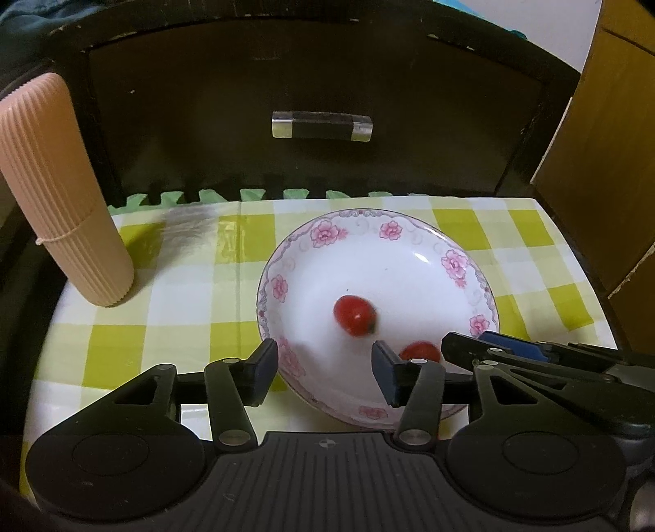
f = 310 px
Tell me the distance from the camera to pixel [299, 279]. I need it in cm. 23.4 cm, roughly.
Tell me the distance from the camera to pixel [487, 183]. I need it in cm. 31.9 cm, roughly.
Tell me the distance from the camera to pixel [487, 287]. I need it in cm. 22.3 cm, roughly.
Tell me the distance from the camera to pixel [468, 385]. I need it in cm. 8.9 cm, roughly.
Tell me the distance from the camera to pixel [127, 294]. I need it in cm. 22.2 cm, roughly.
Tell me the distance from the camera to pixel [261, 36]. I need it in cm. 18.4 cm, roughly.
From this vantage point, how far off is pixel [459, 57], in cm? About 20.1 cm.
How far would I have to move to get from pixel [127, 294] to pixel [487, 287] in a straight line, in cm? That's roughly 30.0 cm.
